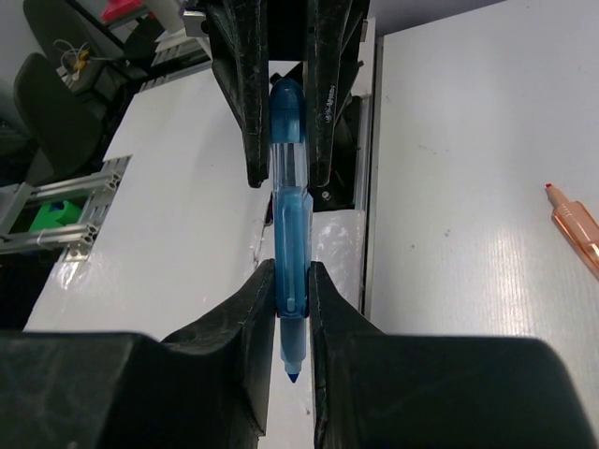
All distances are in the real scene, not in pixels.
Straight-line distance, pixel 543,217 to pixel 516,65: twenty-three centimetres.
The additional distance from the camera to pixel 426,133, beyond pixel 298,276, is thirty-six centimetres.
The depth of pixel 241,377 is seven centimetres.
